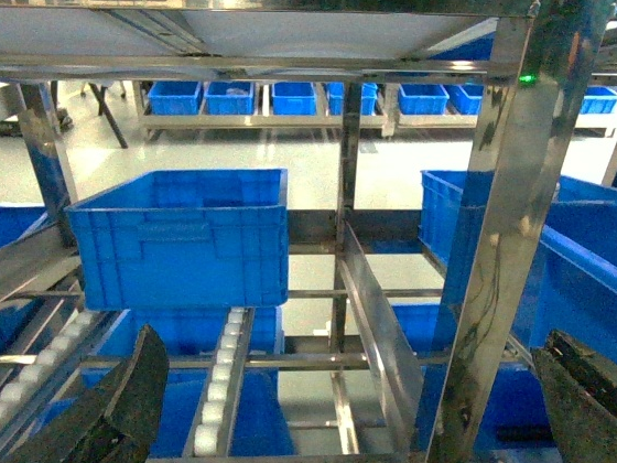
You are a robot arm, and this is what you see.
If you measured from the camera, would the point at column 197, row 178 or the point at column 560, row 364 be closer?
Answer: The point at column 560, row 364
i need the depth for the point at column 565, row 8
Answer: 206 millimeters
How far does the point at column 253, row 3 lie from the point of view of this shot?
Answer: 205 millimeters
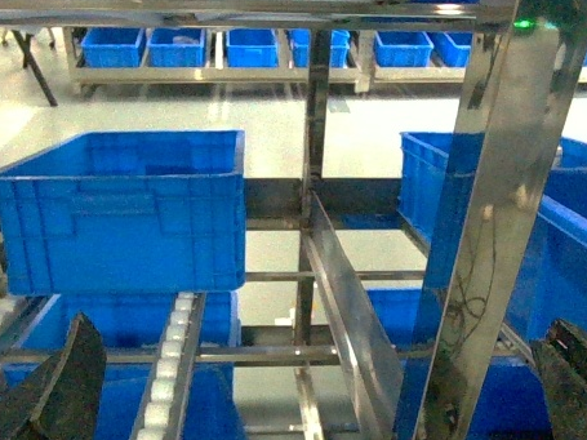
If you measured from the camera, would the point at column 578, row 376 or the point at column 586, row 252 be closer?
Answer: The point at column 578, row 376
i need the depth for the point at column 481, row 294
Answer: 291 millimeters
How far does the point at column 78, row 408 lie from the point of view of this shot?
Answer: 85 millimeters
